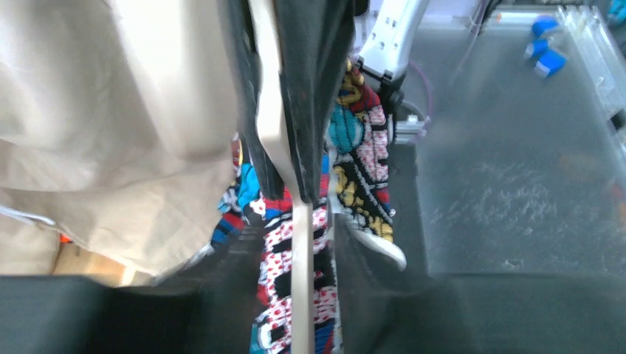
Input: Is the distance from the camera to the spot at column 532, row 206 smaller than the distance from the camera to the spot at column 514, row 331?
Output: no
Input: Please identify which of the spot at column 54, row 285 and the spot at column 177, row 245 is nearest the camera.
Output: the spot at column 54, row 285
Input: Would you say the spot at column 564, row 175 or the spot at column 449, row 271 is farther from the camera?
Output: the spot at column 564, row 175
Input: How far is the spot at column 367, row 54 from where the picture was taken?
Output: 45.3 cm
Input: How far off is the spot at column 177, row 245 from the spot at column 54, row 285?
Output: 48.6 cm
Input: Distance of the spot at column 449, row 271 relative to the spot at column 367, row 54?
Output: 34.5 cm
